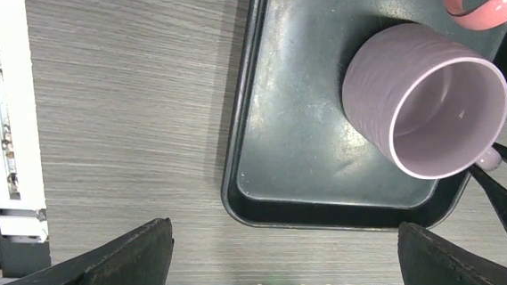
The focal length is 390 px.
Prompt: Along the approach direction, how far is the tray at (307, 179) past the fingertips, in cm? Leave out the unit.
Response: 15.6

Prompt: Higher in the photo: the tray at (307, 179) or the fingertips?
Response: the tray at (307, 179)

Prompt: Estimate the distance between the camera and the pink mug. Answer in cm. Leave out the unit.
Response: 20.6

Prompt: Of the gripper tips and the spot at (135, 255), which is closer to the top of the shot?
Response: the gripper tips

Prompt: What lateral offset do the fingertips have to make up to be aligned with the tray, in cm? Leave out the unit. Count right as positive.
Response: 1.9

